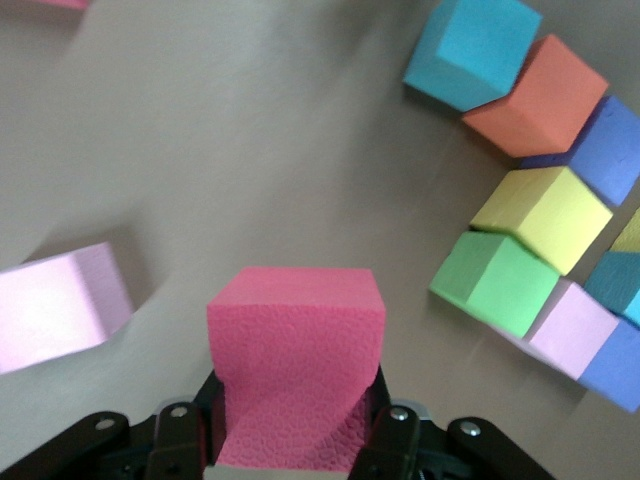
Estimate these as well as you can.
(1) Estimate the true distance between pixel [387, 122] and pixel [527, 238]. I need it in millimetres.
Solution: 142
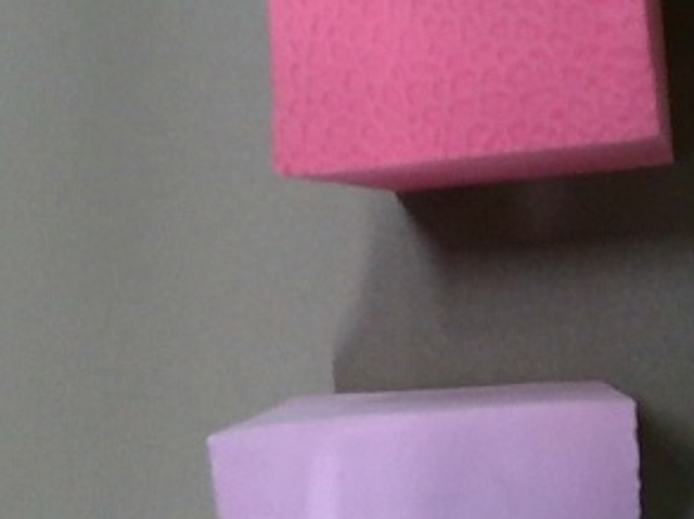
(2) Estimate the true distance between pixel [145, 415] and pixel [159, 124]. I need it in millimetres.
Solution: 68
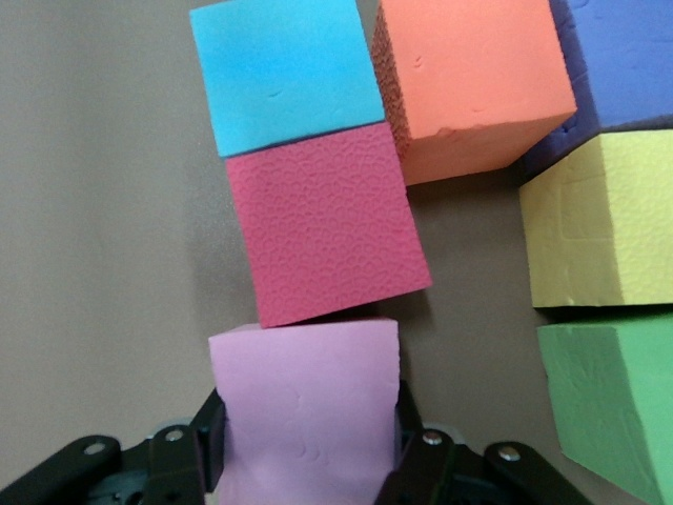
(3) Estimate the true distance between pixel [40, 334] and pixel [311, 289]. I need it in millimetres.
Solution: 147
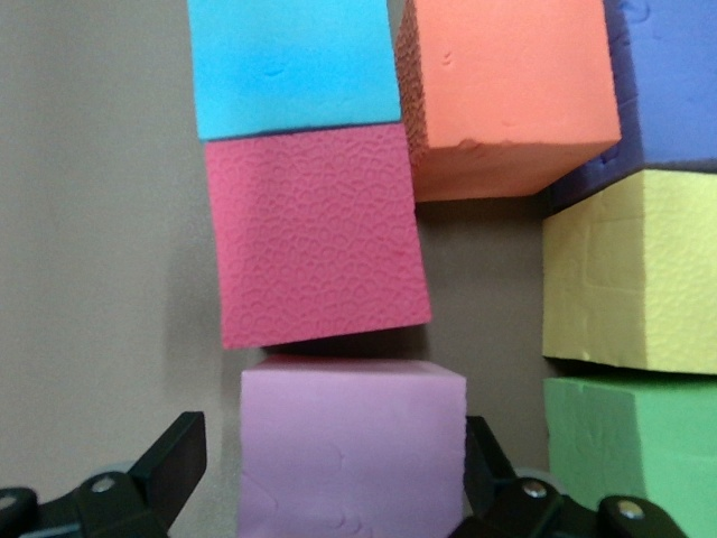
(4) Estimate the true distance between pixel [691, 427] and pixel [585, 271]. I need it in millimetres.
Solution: 57
